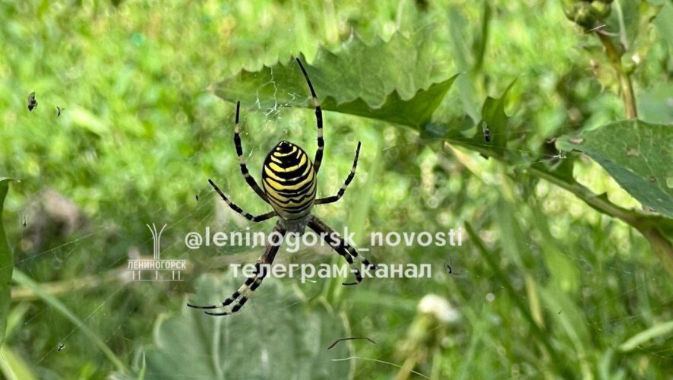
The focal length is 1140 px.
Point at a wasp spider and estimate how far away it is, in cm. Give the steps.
Pixel: (287, 204)
Edges: (237, 311), (305, 69)
Apparent size = √((305 - 237)² + (311 - 69)²) = 251 px
True size ≈ 4.7 cm
Depth = focal length · true size / apparent size = 1140 · 4.7 / 251 = 21.3 cm
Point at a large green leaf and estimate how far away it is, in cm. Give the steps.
Pixel: (350, 82)
Edges: (213, 87), (453, 77)
Apparent size = √((453 - 213)² + (87 - 77)²) = 240 px
True size ≈ 4.6 cm
Depth = focal length · true size / apparent size = 1140 · 4.6 / 240 = 21.9 cm
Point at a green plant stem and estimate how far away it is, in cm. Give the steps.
Pixel: (620, 76)
Edges: (600, 30), (636, 118)
Apparent size = √((636 - 600)² + (118 - 30)²) = 95 px
True size ≈ 1.8 cm
Depth = focal length · true size / apparent size = 1140 · 1.8 / 95 = 21.6 cm
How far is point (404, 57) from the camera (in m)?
0.221
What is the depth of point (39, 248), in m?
0.245
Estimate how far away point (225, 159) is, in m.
0.228
